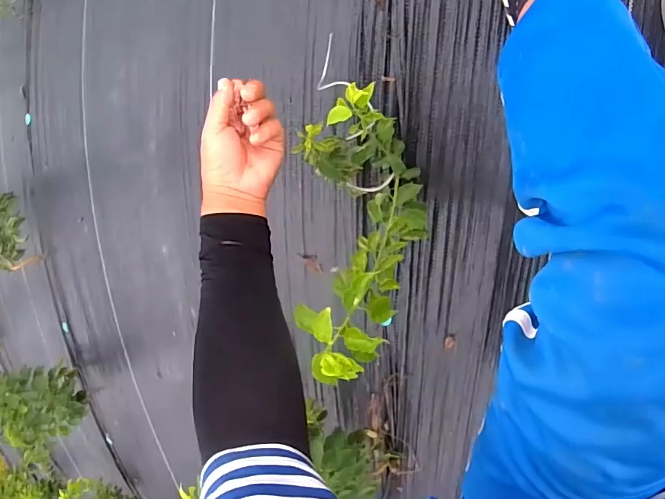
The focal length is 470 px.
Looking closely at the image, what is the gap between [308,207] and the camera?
0.699 m

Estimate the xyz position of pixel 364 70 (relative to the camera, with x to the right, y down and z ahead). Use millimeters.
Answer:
(34, -235, 586)

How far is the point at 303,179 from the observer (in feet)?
2.254

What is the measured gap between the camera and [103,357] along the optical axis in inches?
46.47

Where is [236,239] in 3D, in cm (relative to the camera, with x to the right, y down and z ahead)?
(-8.7, -1.0, 41.6)

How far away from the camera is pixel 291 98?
0.647 m

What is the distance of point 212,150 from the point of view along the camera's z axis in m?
0.420

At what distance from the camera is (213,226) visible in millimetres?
422

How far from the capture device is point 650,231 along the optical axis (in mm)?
139

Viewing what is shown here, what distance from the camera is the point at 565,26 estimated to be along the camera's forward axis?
22.8 centimetres

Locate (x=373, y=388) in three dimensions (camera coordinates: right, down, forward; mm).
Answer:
(67, 242, 793)

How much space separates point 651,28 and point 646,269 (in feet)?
1.564

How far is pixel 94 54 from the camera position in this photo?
2.635ft
